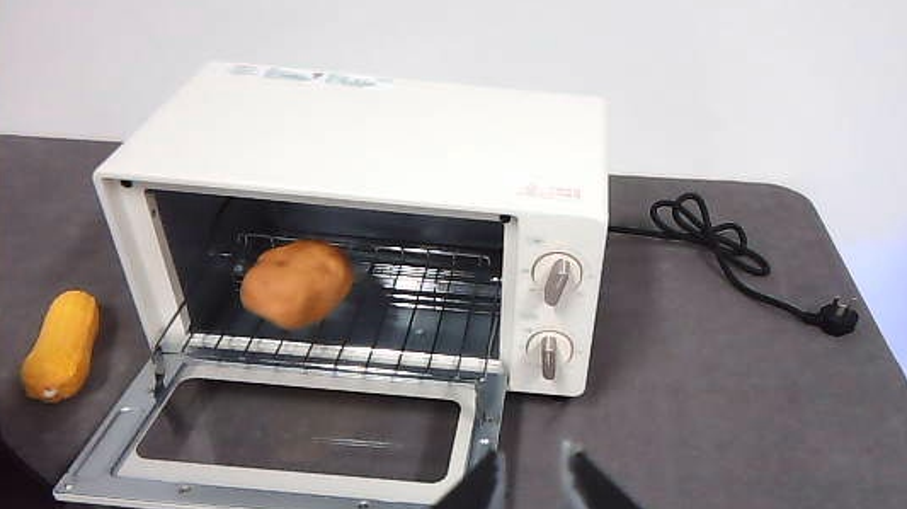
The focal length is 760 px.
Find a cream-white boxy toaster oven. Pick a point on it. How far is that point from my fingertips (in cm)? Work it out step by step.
Where the fingertips would meet: at (541, 467), depth ≈ 13.4 cm
Cream-white boxy toaster oven: at (463, 194), depth ≈ 54.5 cm
Forward = object depth − fingertip depth = 54.5 − 13.4 = 41.1 cm
Right of the fingertips ≈ -5.6 cm
Down from the fingertips ≈ -11.4 cm
Straight-line distance = √(forward² + right² + down²) = √(41.1² + (-5.6)² + (-11.4)²) = 43.0 cm
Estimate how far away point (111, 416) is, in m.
0.579
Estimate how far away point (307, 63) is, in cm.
92.5
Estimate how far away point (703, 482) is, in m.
0.625
